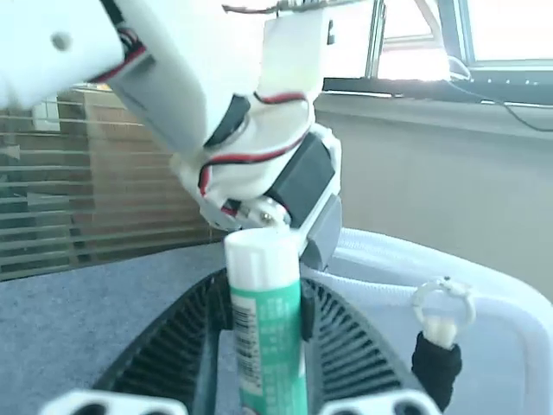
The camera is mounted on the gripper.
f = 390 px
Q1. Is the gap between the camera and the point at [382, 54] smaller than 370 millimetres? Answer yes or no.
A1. No.

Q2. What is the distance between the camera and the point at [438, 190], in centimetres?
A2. 52.4 centimetres.

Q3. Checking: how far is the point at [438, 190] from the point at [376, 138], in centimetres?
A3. 13.2 centimetres.

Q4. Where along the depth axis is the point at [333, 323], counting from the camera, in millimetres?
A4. 99 millimetres.

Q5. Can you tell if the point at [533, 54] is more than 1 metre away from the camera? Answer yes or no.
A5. No.

